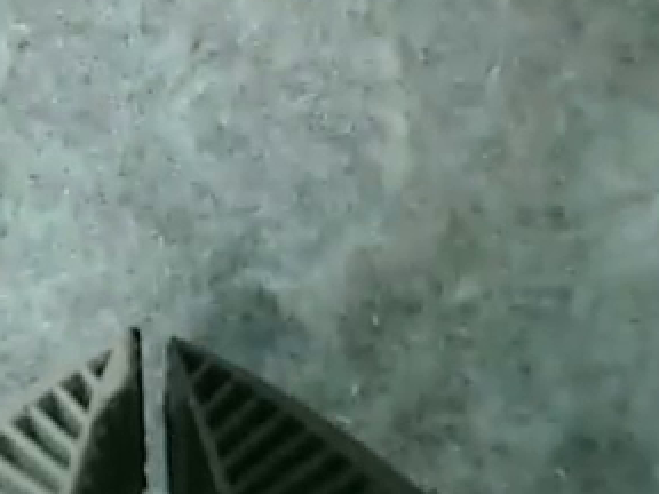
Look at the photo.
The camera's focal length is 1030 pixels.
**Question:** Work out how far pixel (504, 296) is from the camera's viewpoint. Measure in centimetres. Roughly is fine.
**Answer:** Estimated at 15 cm.

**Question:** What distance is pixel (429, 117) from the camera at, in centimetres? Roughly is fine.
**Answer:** 15 cm from the camera.

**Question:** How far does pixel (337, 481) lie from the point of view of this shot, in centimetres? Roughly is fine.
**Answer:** I'd estimate 10 cm.

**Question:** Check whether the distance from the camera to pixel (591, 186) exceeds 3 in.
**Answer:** Yes

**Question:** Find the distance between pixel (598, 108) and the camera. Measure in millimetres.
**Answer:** Pixel (598, 108) sits about 155 mm away.

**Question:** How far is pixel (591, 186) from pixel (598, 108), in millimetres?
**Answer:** Close to 12 mm.

